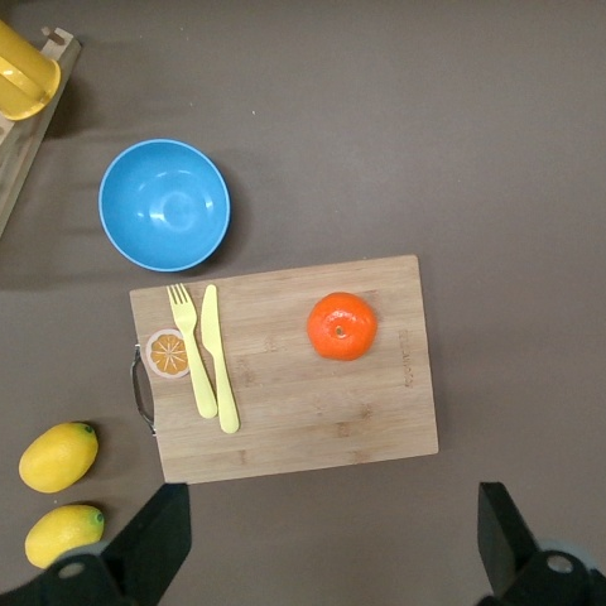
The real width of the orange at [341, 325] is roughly 71 millimetres.
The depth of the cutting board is 573 millimetres.
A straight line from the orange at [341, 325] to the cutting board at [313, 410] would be 130 millimetres long.
